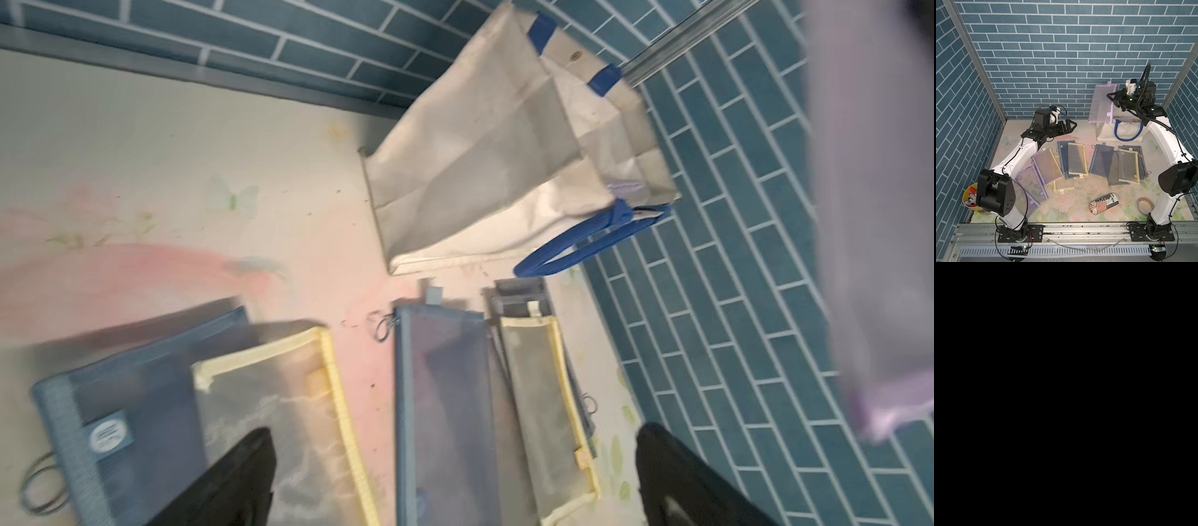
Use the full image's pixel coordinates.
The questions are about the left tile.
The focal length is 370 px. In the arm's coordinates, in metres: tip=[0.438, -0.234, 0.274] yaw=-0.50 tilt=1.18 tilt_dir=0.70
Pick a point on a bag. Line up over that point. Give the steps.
Bag: pixel (482, 166)
Going straight down, the gripper lands at: (213, 458)
Offset right in the picture ≈ 0.127 m
Offset up in the picture ≈ 0.222 m
Picture right, in the arm's axes = (cos(yaw), sin(yaw)) = (cos(-0.50), sin(-0.50)) = (0.878, -0.479)
Picture up, in the arm's axes = (-sin(yaw), cos(yaw)) = (0.479, 0.878)
Move = offset right × picture right + offset up × picture up = 0.127 × (0.878, -0.479) + 0.222 × (0.479, 0.878) = (0.218, 0.134) m
Target = tip + move = (0.438, -0.234) + (0.218, 0.134) = (0.656, -0.100) m
Length of the move = √(0.218² + 0.134²) = 0.256 m
Lined up before moving (within 0.02 m)? 0.256 ≥ 0.02, so no
